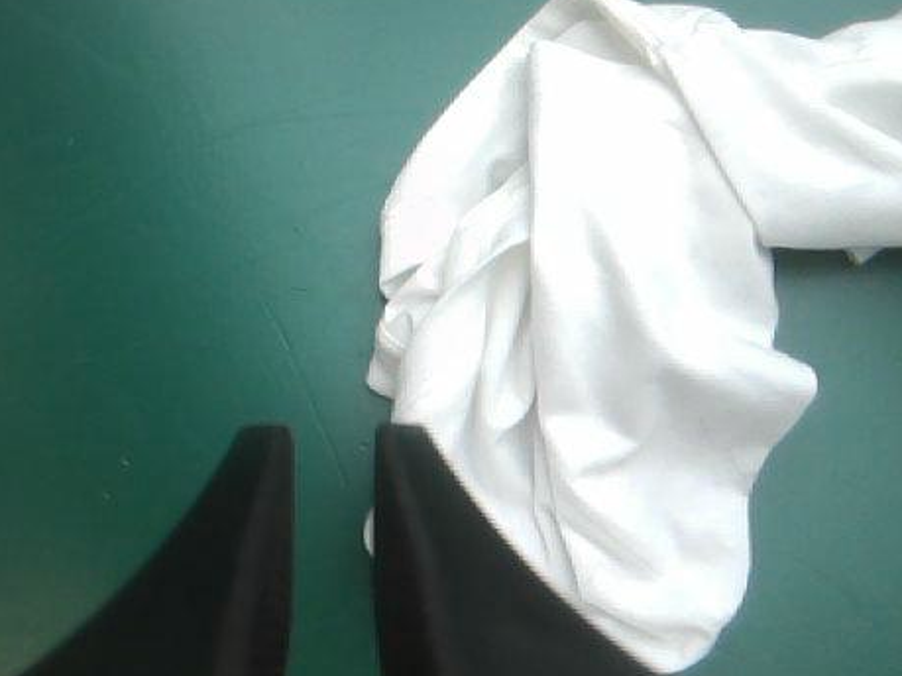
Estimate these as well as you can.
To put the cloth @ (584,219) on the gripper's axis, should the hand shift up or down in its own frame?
down
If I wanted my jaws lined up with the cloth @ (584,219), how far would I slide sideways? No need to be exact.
0.09 m right
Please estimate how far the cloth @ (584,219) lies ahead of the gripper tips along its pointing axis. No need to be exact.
around 0.22 m
